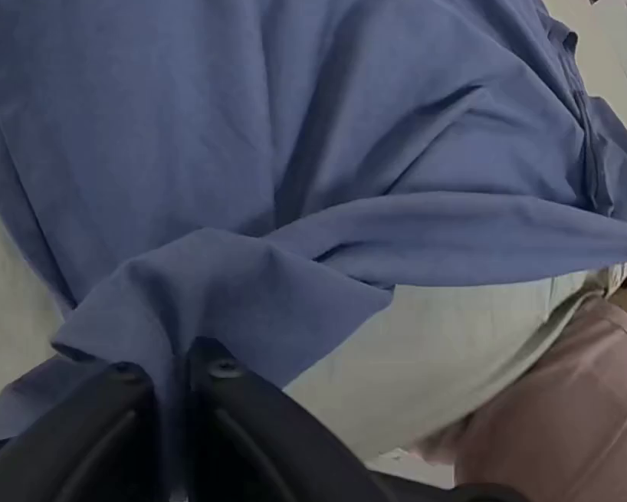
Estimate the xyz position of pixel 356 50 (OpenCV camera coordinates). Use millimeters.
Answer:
(28, -105, 220)

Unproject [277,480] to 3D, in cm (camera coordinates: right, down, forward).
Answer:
(-0.3, 3.8, 6.7)

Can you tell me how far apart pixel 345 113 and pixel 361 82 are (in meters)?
0.022

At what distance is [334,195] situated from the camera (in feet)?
0.680

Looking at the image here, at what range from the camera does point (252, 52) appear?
0.192m

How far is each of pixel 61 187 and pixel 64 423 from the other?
0.113 m

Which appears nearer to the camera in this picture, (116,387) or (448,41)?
(116,387)

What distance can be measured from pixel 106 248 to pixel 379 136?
0.470 feet

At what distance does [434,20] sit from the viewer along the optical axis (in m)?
0.245

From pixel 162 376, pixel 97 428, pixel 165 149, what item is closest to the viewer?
pixel 97 428

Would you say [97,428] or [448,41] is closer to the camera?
[97,428]

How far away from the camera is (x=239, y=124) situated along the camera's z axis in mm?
186

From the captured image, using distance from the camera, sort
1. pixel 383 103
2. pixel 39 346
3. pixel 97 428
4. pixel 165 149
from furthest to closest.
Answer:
pixel 383 103
pixel 165 149
pixel 39 346
pixel 97 428

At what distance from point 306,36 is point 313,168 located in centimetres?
7.4

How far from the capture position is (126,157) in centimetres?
16.1

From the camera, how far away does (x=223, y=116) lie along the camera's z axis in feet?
0.600

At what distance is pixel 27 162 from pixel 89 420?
122 mm

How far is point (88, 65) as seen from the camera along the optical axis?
15.5 centimetres

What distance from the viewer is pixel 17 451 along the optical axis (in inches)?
2.29

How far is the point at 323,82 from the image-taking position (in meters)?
0.216

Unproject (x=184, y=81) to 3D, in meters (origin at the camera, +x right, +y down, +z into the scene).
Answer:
(-0.055, -0.074, 0.175)

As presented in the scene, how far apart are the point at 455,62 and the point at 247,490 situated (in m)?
0.254

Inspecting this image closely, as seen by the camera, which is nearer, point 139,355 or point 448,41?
point 139,355
